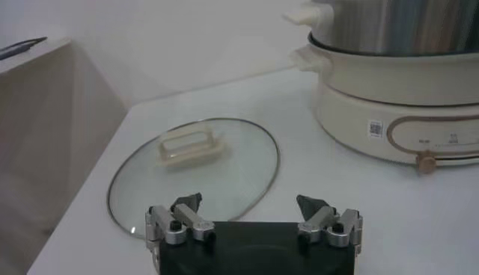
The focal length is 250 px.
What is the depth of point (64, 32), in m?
0.59
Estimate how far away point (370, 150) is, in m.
0.33
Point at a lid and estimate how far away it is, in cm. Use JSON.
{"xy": [193, 173], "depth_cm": 39.2}
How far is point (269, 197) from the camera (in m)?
0.33
